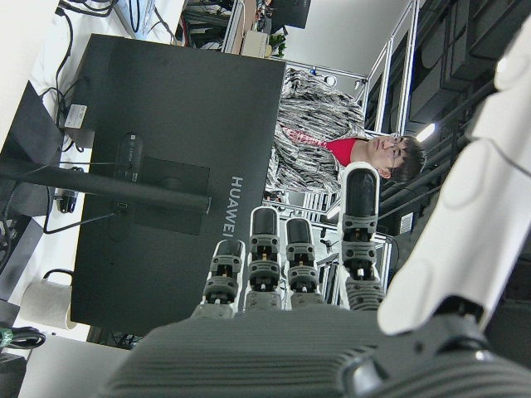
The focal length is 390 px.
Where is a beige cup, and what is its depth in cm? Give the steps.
Location: (45, 303)
Edges: (21, 298), (70, 298)
Size in the image = 70 − 21 = 49 px
Actual size ≈ 9.6 cm
Distance from the camera = focal length × actual size / size in the image = 390 × 9.6 / 49 = 76.4 cm
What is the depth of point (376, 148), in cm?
161.4
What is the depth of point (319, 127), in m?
1.688
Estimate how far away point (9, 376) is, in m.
0.649
